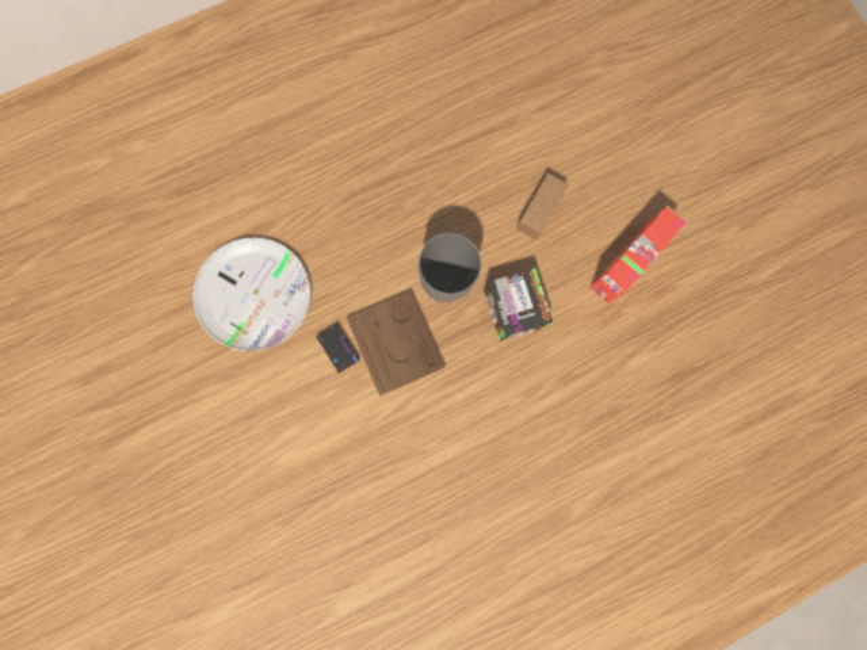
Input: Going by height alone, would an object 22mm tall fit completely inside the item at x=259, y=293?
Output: no
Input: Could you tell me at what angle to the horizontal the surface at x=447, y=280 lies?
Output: 0°
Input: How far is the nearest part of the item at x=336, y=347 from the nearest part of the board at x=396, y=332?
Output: 6mm
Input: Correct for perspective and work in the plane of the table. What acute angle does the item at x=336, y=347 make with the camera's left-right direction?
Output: 57°
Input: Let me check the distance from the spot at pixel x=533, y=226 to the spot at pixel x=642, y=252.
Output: 138mm
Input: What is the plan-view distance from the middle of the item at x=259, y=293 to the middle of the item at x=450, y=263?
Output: 242mm
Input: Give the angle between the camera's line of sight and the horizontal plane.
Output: 80°
